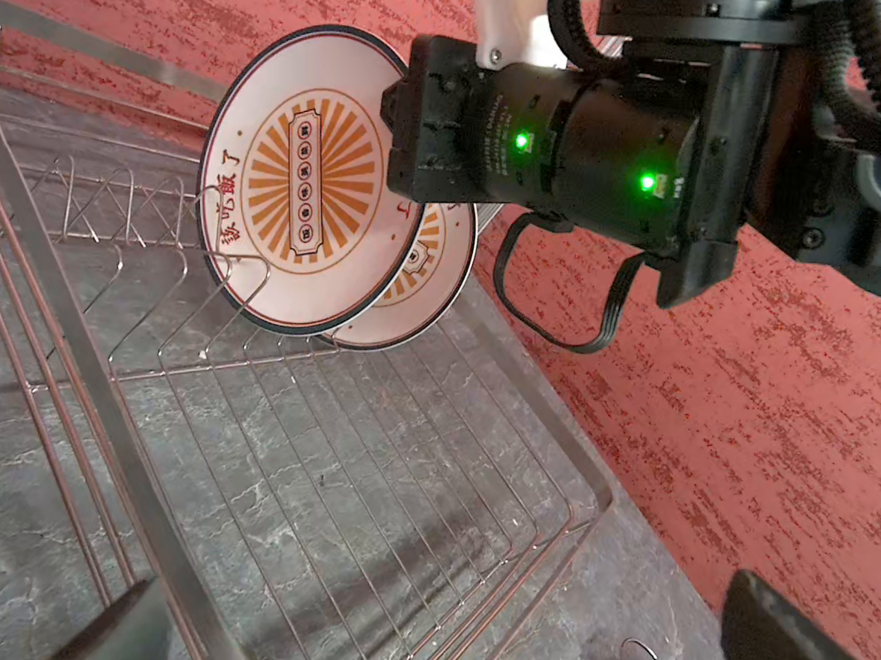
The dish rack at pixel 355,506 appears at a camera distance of 15.4 inches.
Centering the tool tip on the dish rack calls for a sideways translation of 2.3 inches left.
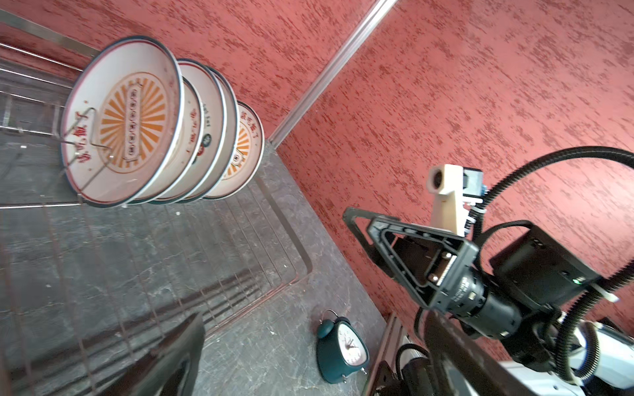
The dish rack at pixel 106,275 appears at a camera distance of 10.3 inches.
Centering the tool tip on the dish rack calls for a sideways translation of 9.6 inches left.
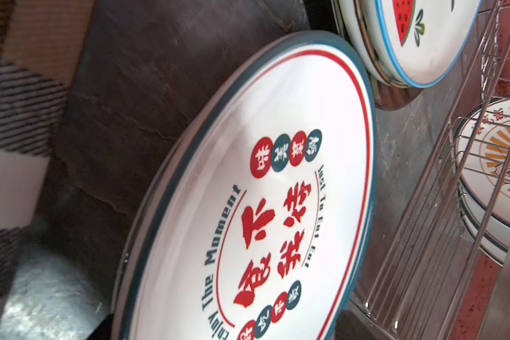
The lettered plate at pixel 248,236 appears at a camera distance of 5.9 inches.
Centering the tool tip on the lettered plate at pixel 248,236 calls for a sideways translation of 0.4 inches right.
